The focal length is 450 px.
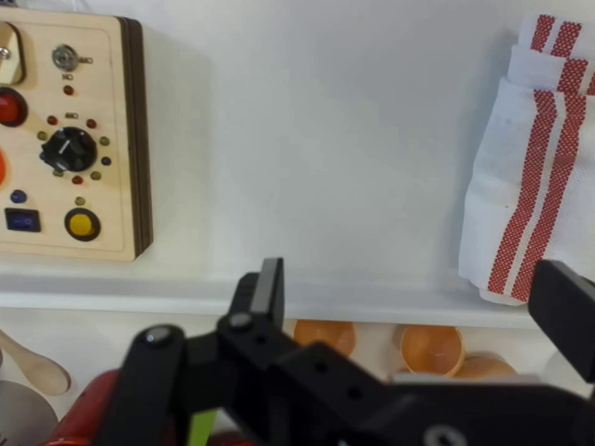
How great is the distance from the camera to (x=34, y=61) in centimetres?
26.3

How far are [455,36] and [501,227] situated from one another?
0.12 meters

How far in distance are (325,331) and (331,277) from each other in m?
0.04

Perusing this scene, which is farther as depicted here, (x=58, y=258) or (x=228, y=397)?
(x=58, y=258)

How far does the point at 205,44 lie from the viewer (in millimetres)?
281

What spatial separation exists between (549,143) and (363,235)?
127 mm

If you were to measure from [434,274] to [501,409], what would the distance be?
239mm

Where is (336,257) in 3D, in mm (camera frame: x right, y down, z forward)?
(28, 24, 321)

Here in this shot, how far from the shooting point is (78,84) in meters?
0.27

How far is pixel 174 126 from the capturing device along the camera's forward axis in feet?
0.98

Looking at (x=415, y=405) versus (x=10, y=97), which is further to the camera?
(x=10, y=97)

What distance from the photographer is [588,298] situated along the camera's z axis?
127 mm

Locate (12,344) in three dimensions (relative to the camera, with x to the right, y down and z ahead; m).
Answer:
(-0.226, 0.097, 0.373)

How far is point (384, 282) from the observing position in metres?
0.32

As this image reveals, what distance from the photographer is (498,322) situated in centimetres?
30.8

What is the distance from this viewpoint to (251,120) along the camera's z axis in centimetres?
29.4

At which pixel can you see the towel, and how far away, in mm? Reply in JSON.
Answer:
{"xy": [548, 186], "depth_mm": 252}

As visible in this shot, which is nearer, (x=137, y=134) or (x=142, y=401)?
(x=142, y=401)
